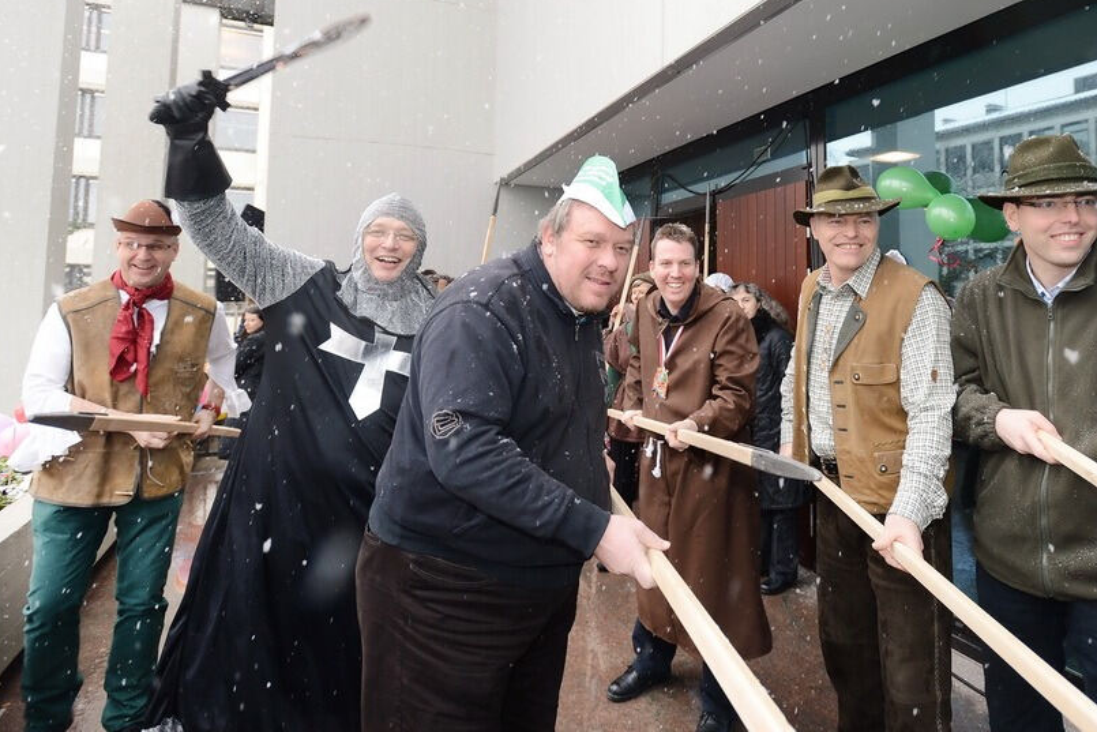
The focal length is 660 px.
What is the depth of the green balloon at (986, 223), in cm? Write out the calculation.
Endpoints: (977, 198), (977, 241)
Physical span ~ 20.7 cm
Span in the image = 241 - 198 = 43 px
Distance = focal length * physical span / span in the image = 660 * 20.7 / 43 = 317.7 cm
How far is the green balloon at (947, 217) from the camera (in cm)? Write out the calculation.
Endpoints: (925, 217), (976, 217)
Physical span ~ 23.4 cm
Span in the image = 976 - 925 = 51 px
Distance = focal length * physical span / span in the image = 660 * 23.4 / 51 = 302.8 cm
